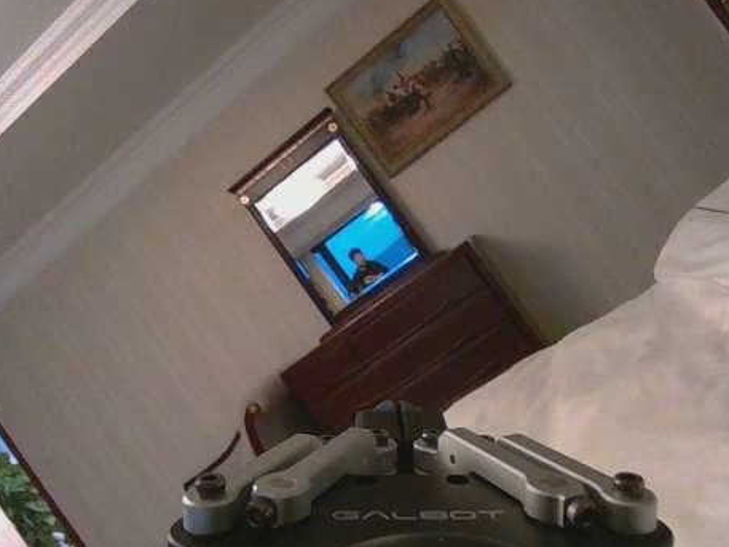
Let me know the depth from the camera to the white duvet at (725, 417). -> Close to 64.4 cm.
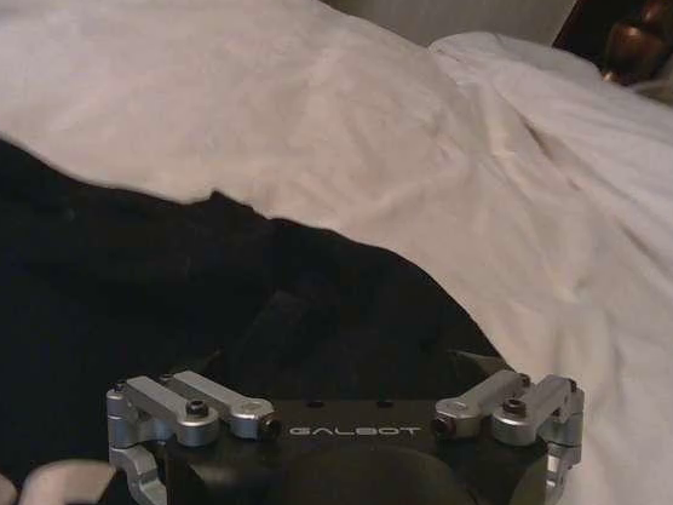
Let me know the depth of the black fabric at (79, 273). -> Close to 21.3 cm.
